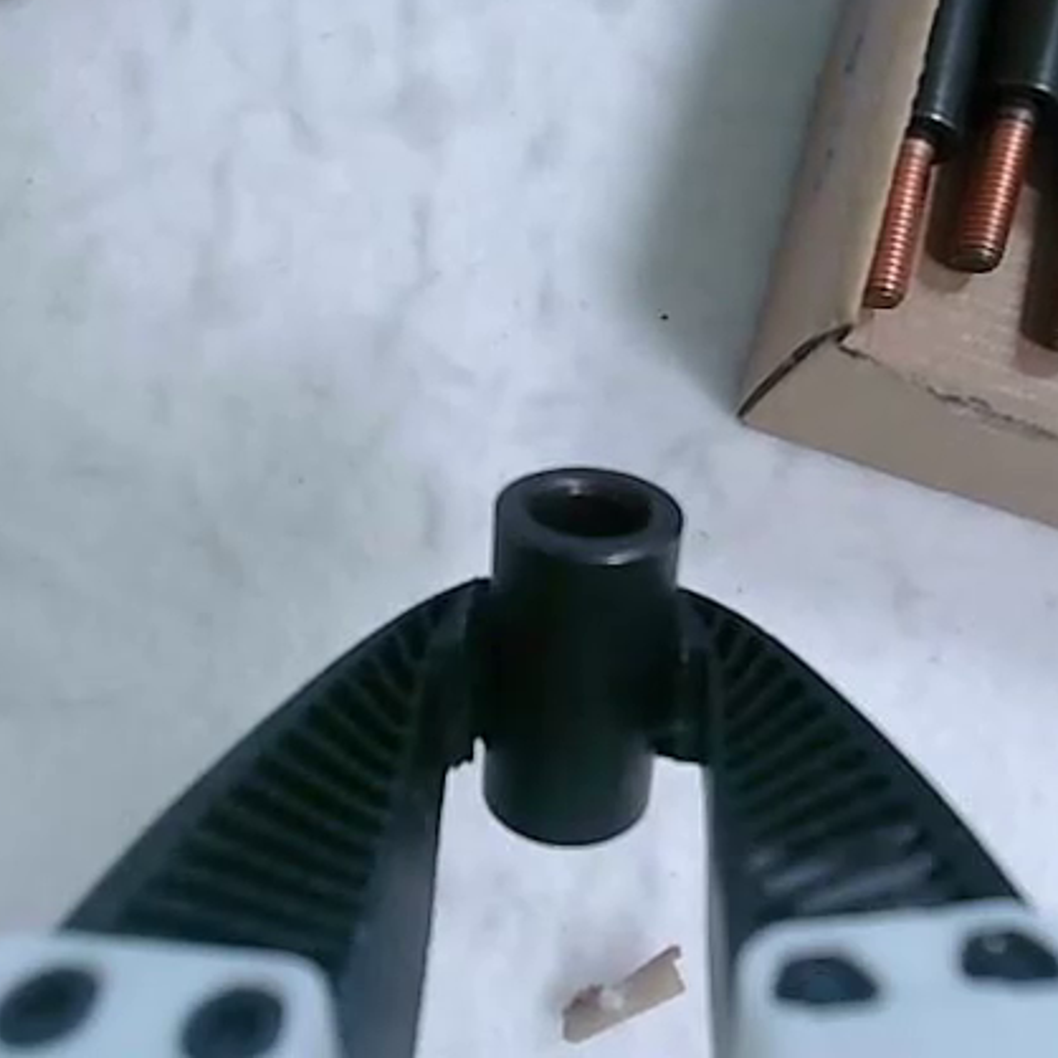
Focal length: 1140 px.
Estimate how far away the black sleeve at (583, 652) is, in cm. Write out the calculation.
Real size ≈ 4.2 cm
Edge pixels: (583, 469), (583, 846)
Apparent size = 846 − 469 = 377 px
Distance from the camera = focal length × real size / apparent size = 1140 × 4.2 / 377 = 12.7 cm
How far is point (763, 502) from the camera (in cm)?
19.8
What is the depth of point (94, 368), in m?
0.187
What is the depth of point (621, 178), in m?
0.209
